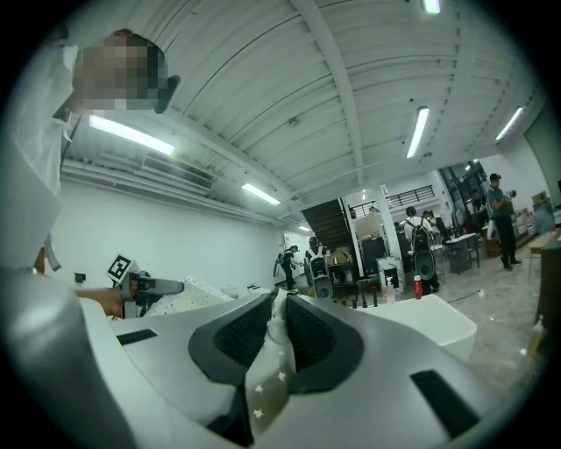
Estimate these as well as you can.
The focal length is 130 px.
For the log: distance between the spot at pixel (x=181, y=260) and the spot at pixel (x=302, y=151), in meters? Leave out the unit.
3.07

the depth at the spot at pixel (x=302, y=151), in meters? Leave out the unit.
2.09

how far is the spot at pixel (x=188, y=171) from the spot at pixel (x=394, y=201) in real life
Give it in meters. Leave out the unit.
9.26

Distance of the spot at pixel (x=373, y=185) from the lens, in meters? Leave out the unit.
2.98

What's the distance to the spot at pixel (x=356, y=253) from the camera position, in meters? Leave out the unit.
3.25

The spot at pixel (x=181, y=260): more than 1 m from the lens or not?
yes

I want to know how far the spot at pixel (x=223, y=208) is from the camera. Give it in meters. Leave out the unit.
2.89

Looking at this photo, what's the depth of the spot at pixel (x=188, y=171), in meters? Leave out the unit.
1.85

